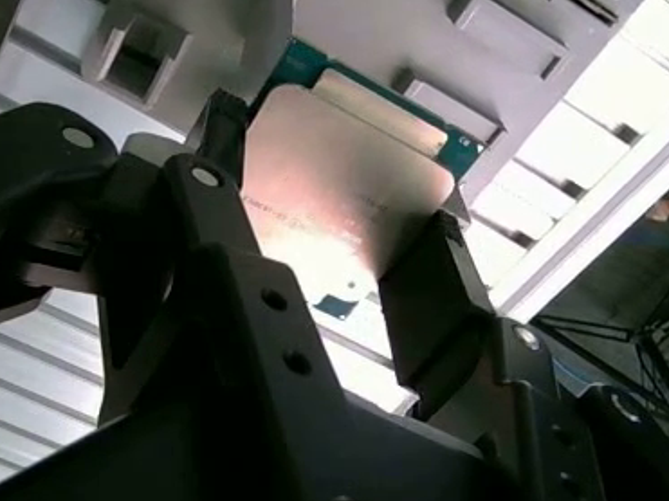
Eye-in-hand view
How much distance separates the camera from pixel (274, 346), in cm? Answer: 8.0 cm
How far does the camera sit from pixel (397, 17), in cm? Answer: 34.1 cm
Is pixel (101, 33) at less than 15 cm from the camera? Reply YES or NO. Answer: NO
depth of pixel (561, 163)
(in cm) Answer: 40.0 cm
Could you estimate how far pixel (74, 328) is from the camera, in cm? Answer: 44.6 cm
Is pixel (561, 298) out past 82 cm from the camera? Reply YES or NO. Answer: YES
